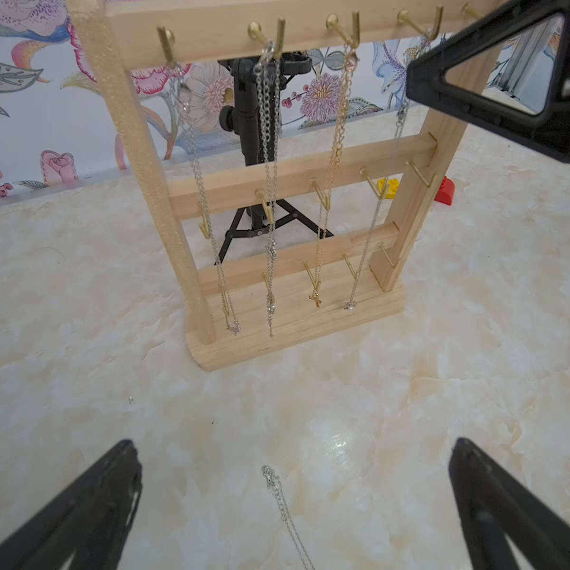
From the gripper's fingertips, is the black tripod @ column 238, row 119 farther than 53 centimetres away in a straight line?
No.

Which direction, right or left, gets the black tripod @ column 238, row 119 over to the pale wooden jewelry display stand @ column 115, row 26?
Left.

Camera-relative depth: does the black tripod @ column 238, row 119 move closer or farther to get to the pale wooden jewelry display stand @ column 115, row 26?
Closer.

